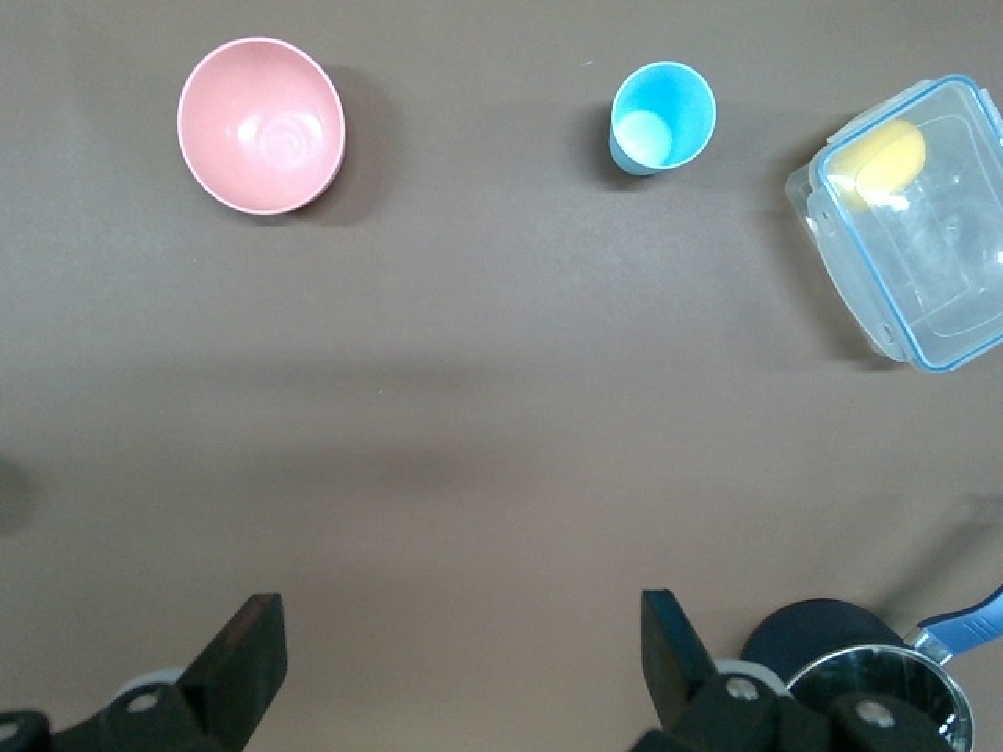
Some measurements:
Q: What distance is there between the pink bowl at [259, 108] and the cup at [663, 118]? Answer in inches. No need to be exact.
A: Approximately 13in
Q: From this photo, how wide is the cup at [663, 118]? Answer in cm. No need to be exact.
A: Approximately 8cm
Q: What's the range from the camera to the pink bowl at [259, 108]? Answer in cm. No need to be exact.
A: Approximately 51cm
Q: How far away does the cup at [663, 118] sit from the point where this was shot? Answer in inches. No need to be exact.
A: Approximately 20in
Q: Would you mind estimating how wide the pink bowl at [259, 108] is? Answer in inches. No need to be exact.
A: Approximately 5in
